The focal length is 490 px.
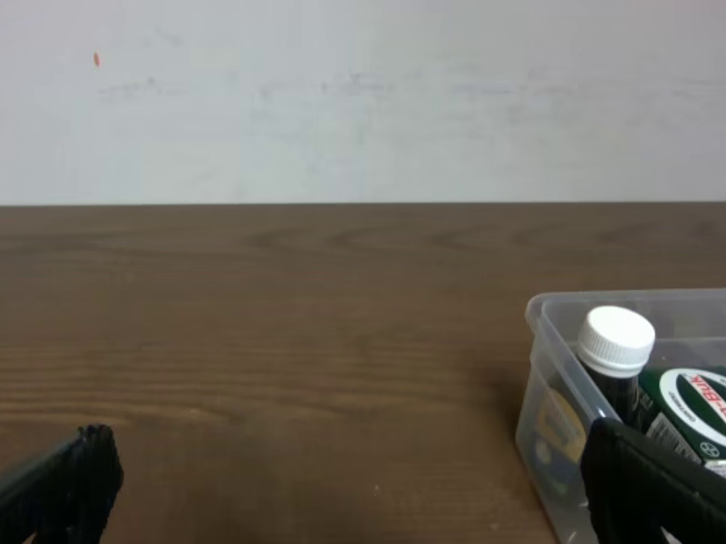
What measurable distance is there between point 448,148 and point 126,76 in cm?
37.5

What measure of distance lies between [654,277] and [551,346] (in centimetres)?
33.2

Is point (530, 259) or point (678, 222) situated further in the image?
point (678, 222)

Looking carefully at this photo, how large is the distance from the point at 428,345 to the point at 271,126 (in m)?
0.326

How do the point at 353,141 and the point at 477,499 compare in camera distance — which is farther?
the point at 353,141

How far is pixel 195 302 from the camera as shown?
0.423m

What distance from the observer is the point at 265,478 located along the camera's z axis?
0.280 m

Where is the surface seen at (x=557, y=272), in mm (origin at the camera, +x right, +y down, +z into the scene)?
(195, 1, 504)

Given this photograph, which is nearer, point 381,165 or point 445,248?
point 445,248

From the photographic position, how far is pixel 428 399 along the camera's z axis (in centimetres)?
34.2

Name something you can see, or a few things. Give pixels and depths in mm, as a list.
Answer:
- capped bottle (616, 346): 227 mm

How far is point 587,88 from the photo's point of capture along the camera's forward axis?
1.912 ft

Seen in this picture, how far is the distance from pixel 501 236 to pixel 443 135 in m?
0.140

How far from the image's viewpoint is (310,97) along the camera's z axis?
0.552m

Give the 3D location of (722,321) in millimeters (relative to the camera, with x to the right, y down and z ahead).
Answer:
(212, 29, 299)

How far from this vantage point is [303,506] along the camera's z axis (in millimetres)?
266

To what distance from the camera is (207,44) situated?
51.1cm

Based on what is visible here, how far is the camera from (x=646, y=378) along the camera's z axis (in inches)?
10.86
